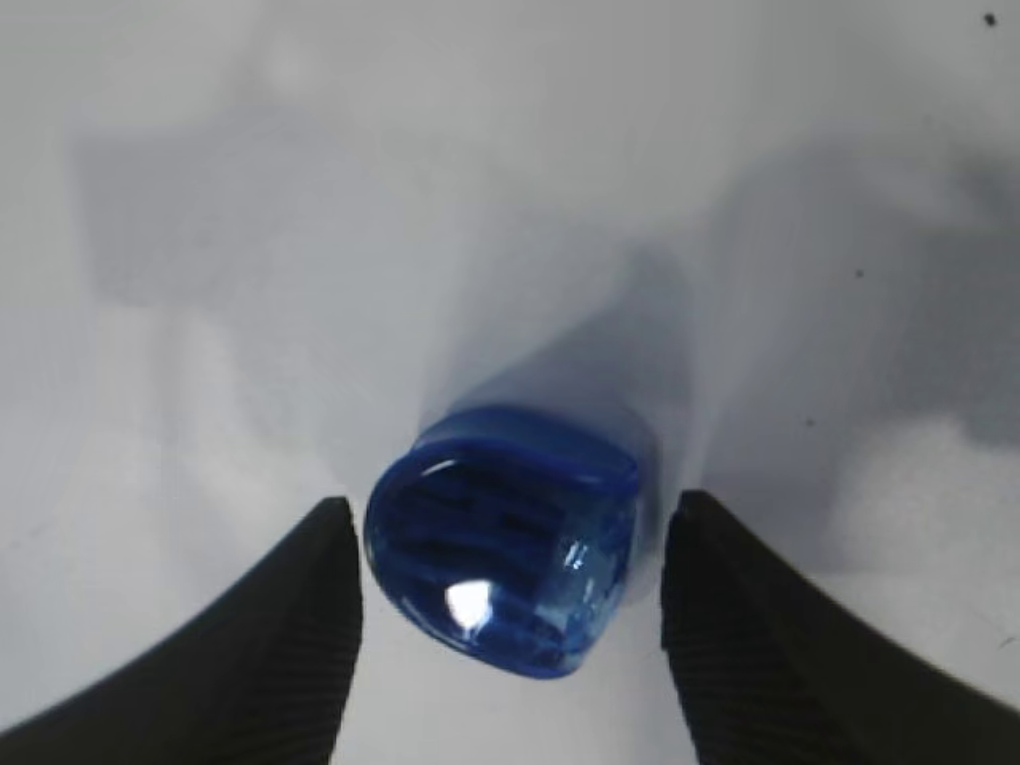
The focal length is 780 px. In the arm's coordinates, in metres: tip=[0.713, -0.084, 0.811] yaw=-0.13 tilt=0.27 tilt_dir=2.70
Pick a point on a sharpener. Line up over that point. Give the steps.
Sharpener: at (506, 541)
Where the gripper would land: (505, 516)
Error right in the image ≈ 0.001 m
Error up in the image ≈ -0.001 m
Image right, in the arm's axes = (cos(yaw), sin(yaw)) = (cos(-0.13), sin(-0.13)) = (0.992, -0.130)
Image up, in the arm's axes = (-sin(yaw), cos(yaw)) = (0.130, 0.992)
Move = error right × image right + error up × image up = 0.001 × (0.992, -0.130) + (-0.001) × (0.130, 0.992) = (0.001, -0.001) m
Target = tip + move = (0.713, -0.084) + (0.001, -0.001) = (0.714, -0.085) m
Distance to move = √(0.001² + (-0.001)²) = 0.001 m
Lined up before the move (within 0.02 m)? 0.001 < 0.02, so yes
